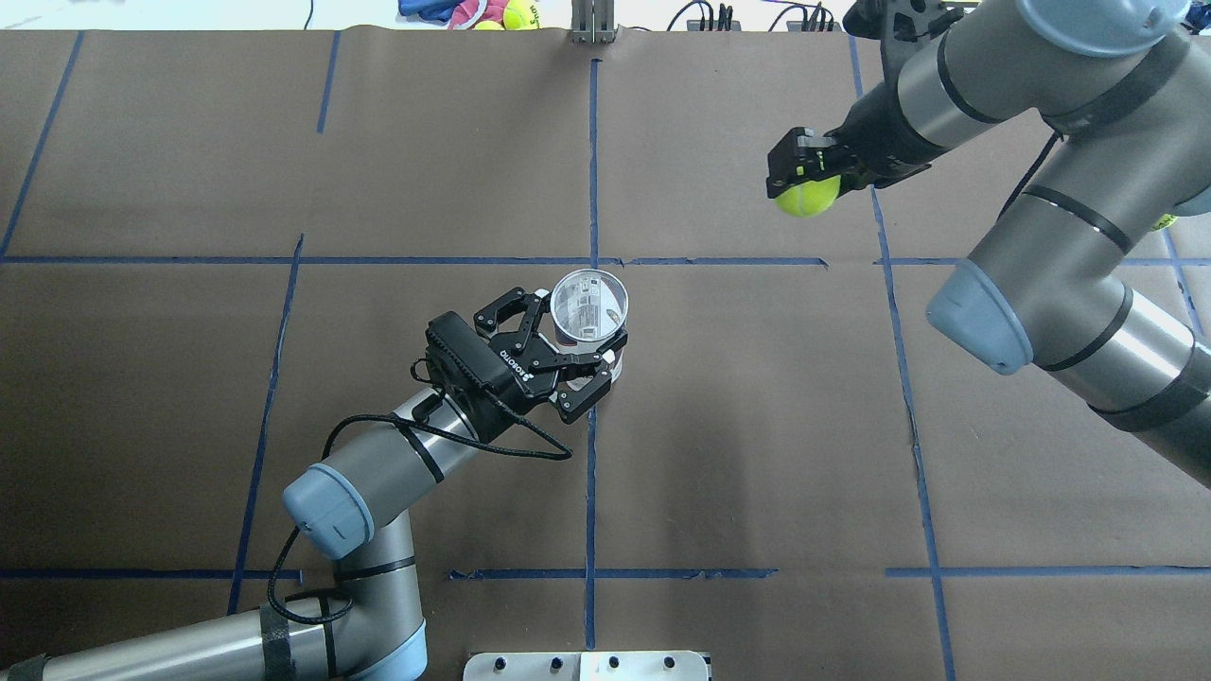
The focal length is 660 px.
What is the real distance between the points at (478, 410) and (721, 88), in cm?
69.0
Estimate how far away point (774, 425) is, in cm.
82.1
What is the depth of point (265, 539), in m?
0.761
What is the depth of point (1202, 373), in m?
0.416
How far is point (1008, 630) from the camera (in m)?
0.740
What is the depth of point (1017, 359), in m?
0.442
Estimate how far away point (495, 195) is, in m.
0.932
